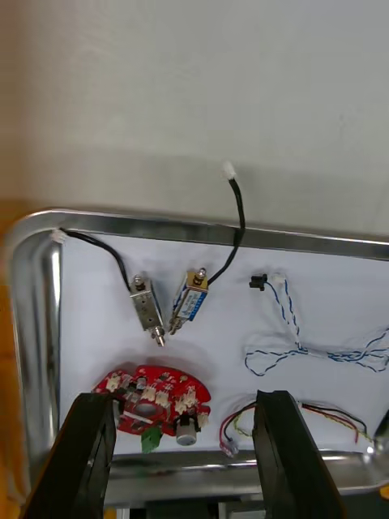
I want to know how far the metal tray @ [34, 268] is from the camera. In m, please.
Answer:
0.182 m
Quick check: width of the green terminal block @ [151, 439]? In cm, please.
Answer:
1.5 cm
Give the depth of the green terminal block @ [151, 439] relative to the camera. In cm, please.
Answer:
25.3 cm
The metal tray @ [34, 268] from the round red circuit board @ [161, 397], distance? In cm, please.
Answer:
13.2 cm
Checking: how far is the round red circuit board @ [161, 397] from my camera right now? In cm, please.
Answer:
23.5 cm
